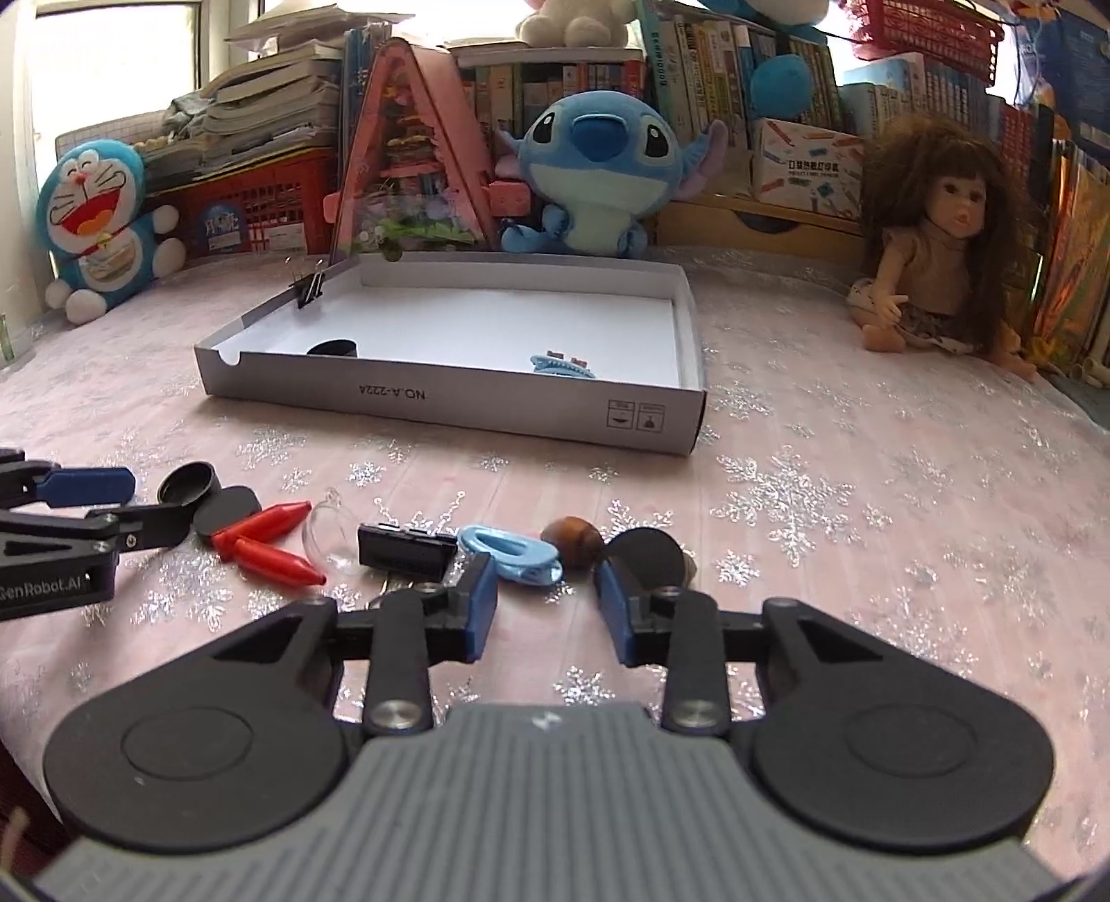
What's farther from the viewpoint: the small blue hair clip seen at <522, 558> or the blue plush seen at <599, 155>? The blue plush.
